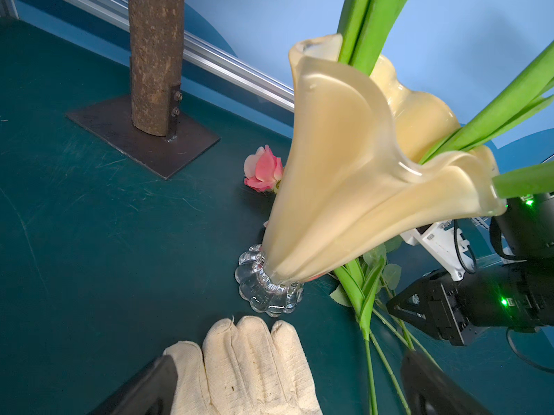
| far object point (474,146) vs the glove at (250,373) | the glove at (250,373) |
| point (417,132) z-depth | 173 millimeters |
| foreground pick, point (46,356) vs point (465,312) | point (46,356) |
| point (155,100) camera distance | 304 millimeters |
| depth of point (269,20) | 412 millimeters |
